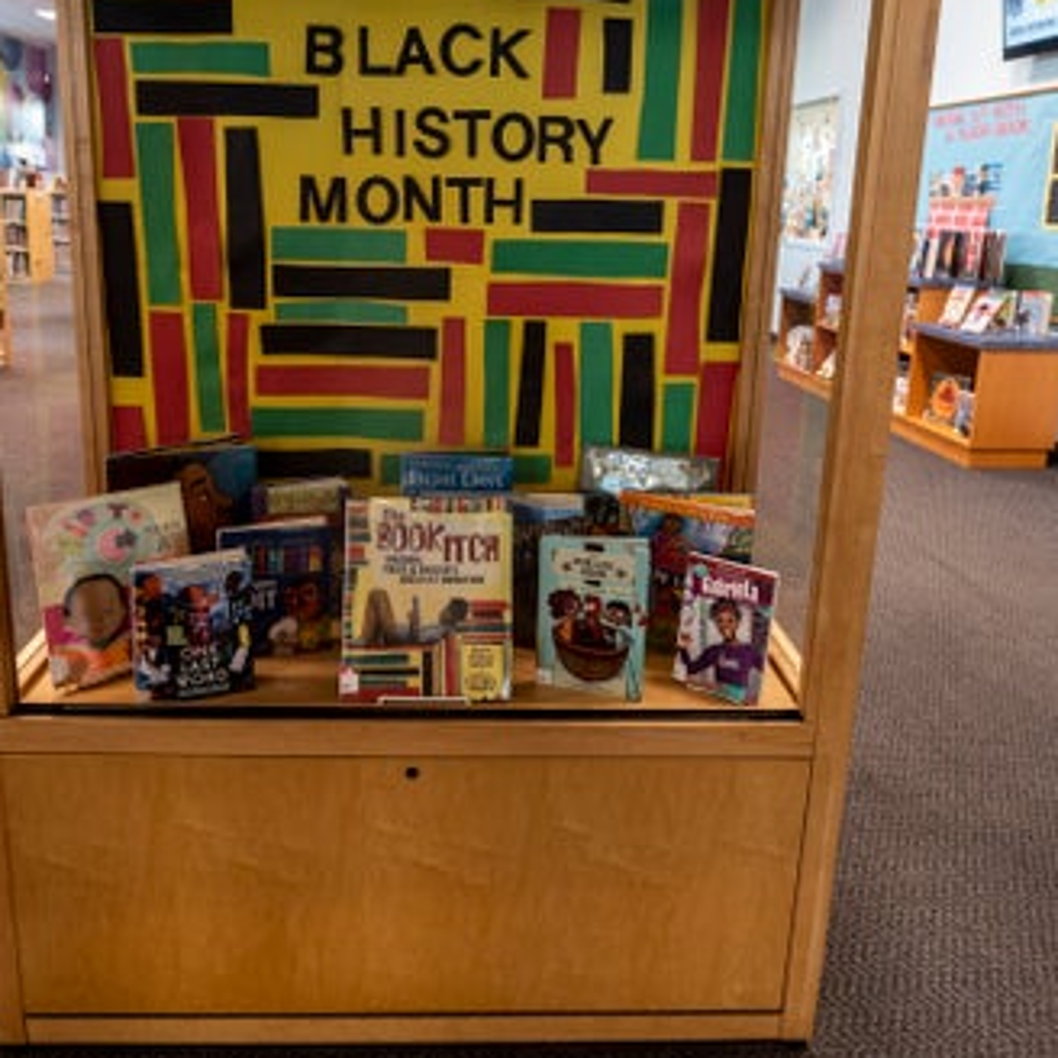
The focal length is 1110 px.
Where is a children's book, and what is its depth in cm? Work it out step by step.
Location: (98, 575)
Edges: (59, 688), (124, 491)
Size in pixels = sqrt((124 - 59)^2 + (688 - 491)^2) = 207 px
Actual size ≈ 26.9 cm
Distance from the camera = focal length * actual size / size in pixels = 1110 * 26.9 / 207 = 144.2 cm
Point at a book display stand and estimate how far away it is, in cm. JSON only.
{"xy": [385, 298], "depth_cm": 157.7}
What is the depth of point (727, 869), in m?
1.456
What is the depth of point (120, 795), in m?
1.411
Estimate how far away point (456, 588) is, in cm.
143.0
